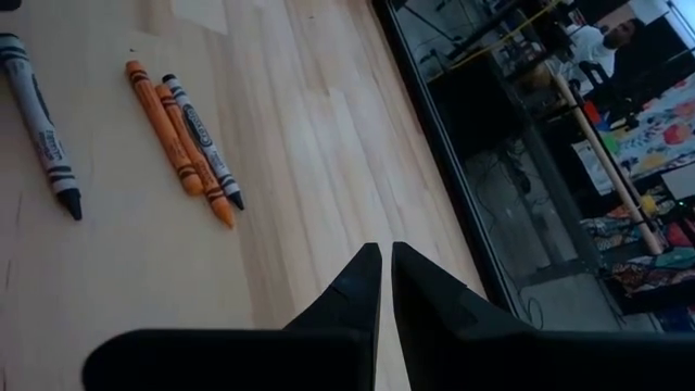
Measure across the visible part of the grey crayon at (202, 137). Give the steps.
True size: about 9.0 cm
Endpoints: (166, 75), (243, 209)
Size in the image = sqrt((243 - 166)^2 + (209 - 75)^2) = 155 px
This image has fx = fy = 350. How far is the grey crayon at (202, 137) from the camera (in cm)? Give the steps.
Distance from the camera = focal length * true size / size in the image = 350 * 9.0 / 155 = 20.3 cm
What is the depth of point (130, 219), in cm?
16.5
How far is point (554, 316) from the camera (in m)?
2.422
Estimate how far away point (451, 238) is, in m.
0.380
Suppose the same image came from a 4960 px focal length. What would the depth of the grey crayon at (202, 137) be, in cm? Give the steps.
Distance from the camera = focal length * true size / size in the image = 4960 * 9.0 / 155 = 288.0 cm
